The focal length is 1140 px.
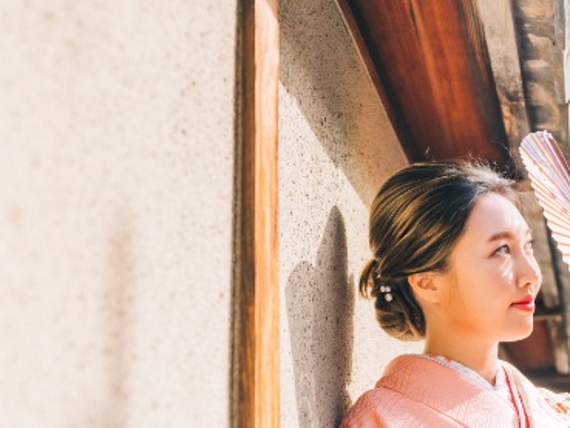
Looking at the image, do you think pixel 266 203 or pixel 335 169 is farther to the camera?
pixel 335 169

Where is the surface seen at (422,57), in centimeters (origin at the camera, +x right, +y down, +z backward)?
(44, -50, -368)

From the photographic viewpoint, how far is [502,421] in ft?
9.31

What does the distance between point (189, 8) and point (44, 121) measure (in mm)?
558

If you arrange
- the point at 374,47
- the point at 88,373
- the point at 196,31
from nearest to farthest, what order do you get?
1. the point at 88,373
2. the point at 196,31
3. the point at 374,47

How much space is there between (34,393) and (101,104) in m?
0.39

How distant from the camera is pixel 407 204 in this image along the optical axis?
3059 millimetres

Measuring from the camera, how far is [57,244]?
1.31m

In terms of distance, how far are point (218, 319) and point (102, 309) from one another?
46 centimetres

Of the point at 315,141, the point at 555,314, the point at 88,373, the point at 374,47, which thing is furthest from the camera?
the point at 555,314

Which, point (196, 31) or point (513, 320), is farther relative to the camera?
point (513, 320)

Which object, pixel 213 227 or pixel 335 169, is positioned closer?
pixel 213 227

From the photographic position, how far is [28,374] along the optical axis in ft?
4.02

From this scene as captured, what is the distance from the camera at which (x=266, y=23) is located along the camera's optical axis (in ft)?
6.99

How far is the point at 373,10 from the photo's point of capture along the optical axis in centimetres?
334

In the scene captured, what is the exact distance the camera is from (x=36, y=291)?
1253mm

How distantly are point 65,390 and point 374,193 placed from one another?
2527 millimetres

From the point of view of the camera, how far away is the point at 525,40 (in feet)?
11.7

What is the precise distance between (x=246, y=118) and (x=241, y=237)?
217mm

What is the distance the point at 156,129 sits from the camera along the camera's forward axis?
1.63 meters

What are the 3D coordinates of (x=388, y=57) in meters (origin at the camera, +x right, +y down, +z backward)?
(0.33, -0.50, -3.67)

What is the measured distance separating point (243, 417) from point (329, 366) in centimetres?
93

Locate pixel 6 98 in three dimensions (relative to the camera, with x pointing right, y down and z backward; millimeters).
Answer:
(-291, -121, -1211)
